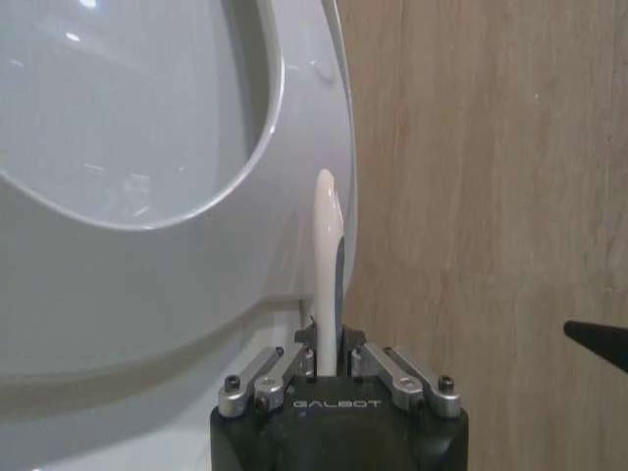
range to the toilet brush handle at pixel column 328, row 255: 212 millimetres
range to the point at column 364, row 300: 608 millimetres
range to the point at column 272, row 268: 261 millimetres
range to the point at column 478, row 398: 473 millimetres
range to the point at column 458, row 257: 501 millimetres
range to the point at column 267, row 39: 248 millimetres
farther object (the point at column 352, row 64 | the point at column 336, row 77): The point at column 352, row 64
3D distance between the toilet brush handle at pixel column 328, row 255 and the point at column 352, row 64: 529 millimetres
